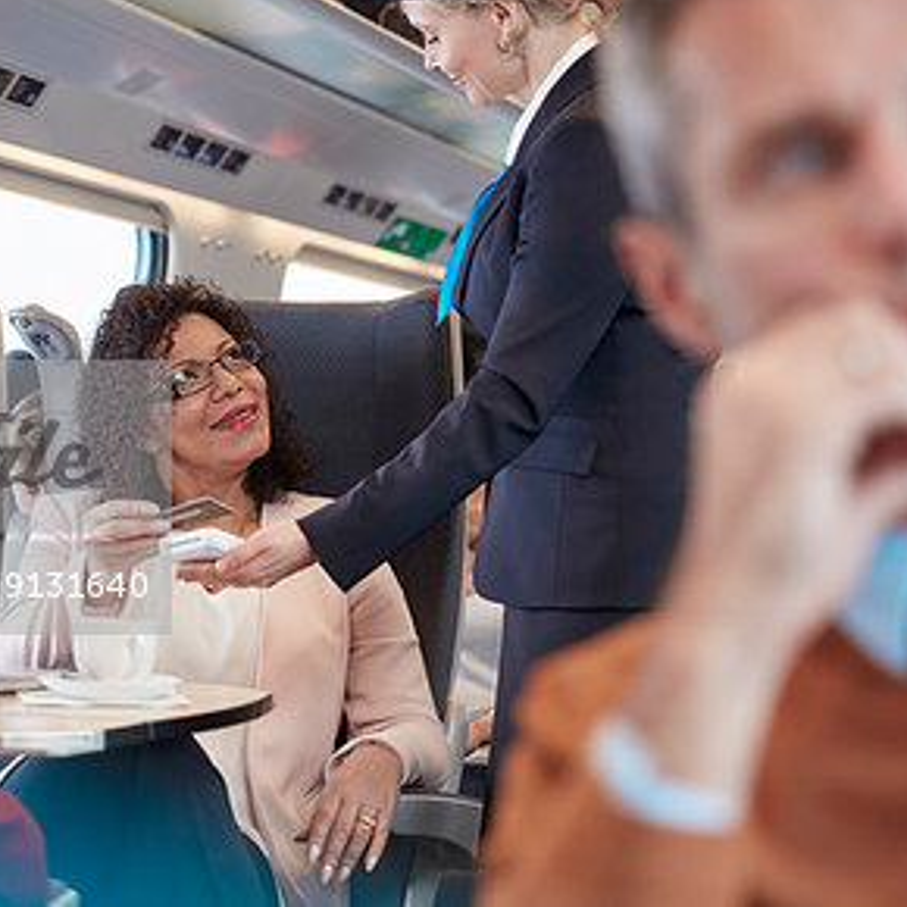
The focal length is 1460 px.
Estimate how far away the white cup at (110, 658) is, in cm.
200.6
